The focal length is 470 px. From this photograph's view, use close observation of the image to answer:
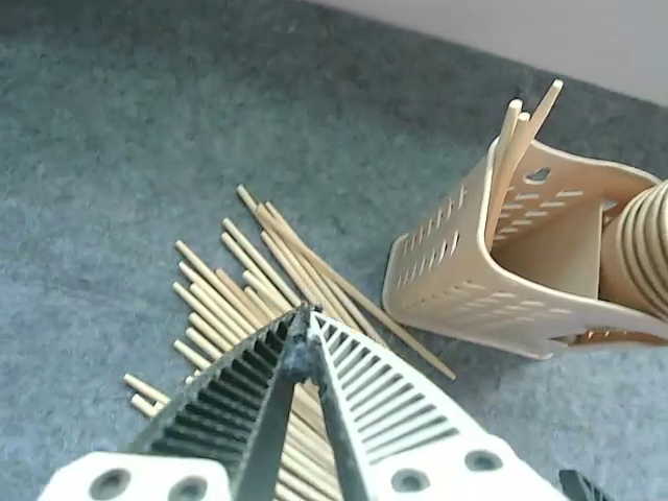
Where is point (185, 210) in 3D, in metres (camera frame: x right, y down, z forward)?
(-0.111, -0.032, 0.351)

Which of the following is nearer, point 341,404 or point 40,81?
point 341,404

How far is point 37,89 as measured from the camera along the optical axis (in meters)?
0.363

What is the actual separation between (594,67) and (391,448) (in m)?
0.468

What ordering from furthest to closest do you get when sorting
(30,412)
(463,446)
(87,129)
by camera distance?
(87,129), (30,412), (463,446)

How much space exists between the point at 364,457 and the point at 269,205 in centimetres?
29.6

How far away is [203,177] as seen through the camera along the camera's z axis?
0.362 m

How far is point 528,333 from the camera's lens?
0.939 feet

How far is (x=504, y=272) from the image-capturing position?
201 mm

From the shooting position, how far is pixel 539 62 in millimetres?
443

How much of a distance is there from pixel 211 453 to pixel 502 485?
1.90 inches

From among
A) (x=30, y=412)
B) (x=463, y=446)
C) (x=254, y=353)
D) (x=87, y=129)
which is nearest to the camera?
(x=463, y=446)

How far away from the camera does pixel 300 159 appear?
38.1 cm

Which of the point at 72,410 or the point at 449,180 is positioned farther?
the point at 449,180

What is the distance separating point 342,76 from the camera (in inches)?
16.27

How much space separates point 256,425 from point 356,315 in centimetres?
25.7

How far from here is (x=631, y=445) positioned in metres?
0.352

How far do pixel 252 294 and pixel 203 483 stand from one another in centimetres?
26.7

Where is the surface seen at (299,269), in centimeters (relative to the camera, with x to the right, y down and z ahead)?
(-2.6, 1.2, 34.7)

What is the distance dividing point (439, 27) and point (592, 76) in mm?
153

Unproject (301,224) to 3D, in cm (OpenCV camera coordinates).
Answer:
(-2.6, -2.2, 36.4)

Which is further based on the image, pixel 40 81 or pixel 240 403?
pixel 40 81

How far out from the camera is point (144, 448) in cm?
8.2
